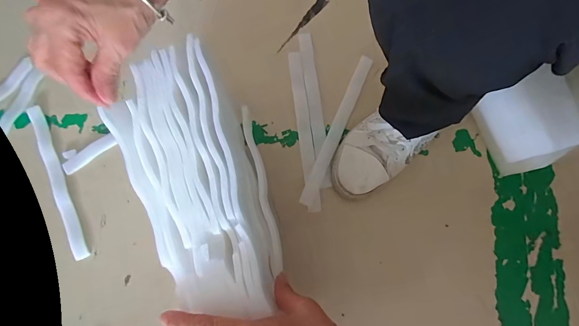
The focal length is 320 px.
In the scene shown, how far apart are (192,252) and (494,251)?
16.79 inches

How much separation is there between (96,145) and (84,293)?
0.211 metres

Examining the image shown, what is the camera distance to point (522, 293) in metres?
0.448

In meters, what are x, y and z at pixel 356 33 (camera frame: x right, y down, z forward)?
(0.111, -0.213, 0.532)

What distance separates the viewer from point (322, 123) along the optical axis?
0.500 metres

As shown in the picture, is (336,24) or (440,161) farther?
(336,24)

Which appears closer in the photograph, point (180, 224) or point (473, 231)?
point (180, 224)

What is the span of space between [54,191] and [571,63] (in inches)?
22.94

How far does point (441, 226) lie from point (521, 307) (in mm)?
144

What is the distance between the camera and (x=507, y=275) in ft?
1.489

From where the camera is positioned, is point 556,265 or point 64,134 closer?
point 556,265

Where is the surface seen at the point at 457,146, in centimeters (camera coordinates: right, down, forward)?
(25.4, -2.5, 49.0)

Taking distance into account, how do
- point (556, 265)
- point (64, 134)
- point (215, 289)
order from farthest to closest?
point (64, 134) > point (556, 265) > point (215, 289)

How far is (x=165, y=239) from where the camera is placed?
26.2 centimetres

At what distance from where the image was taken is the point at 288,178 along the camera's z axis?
51.6 cm

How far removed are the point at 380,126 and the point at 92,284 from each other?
0.454m

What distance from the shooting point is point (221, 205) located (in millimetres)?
264

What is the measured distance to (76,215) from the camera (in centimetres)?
47.2

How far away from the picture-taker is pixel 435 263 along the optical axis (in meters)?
0.477

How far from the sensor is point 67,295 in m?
0.451

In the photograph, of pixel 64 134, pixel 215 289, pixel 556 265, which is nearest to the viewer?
pixel 215 289

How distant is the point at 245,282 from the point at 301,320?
5.1 cm

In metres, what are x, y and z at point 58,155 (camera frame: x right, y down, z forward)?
(-0.351, -0.012, 0.491)
